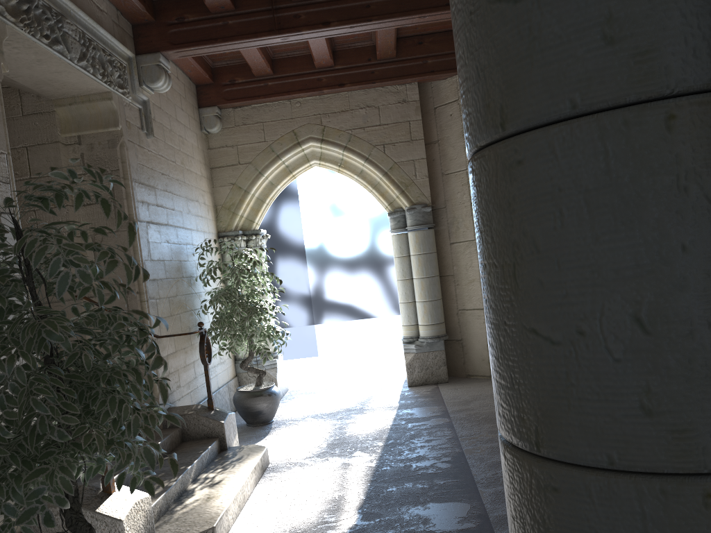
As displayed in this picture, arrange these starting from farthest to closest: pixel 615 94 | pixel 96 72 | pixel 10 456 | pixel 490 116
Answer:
pixel 96 72
pixel 10 456
pixel 490 116
pixel 615 94

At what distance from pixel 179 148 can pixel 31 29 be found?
7.14 feet

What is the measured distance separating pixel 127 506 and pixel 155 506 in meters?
0.36

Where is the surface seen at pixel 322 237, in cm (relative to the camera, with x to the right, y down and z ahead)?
(-43, -75, 793)

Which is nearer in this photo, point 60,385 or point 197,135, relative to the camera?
point 60,385

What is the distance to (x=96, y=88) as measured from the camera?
3866mm

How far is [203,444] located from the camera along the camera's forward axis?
3.98m

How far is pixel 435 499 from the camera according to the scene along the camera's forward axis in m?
3.13

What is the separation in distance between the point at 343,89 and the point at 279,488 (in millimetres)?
3854

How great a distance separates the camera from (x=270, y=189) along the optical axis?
20.4 ft

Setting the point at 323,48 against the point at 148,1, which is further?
the point at 323,48

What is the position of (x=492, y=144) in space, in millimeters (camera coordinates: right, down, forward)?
(101, -111, 452)

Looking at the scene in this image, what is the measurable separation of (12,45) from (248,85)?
2.98 meters

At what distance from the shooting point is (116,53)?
405cm

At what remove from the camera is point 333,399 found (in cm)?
591

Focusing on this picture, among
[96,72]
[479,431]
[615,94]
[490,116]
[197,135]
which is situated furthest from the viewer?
[197,135]

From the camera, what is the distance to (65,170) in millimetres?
4028

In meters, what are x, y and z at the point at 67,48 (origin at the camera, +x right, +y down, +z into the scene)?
(-1.58, -1.36, 3.38)

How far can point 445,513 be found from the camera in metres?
2.94

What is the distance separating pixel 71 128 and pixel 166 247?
3.39ft

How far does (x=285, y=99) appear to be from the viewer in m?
5.98

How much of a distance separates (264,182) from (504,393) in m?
5.87
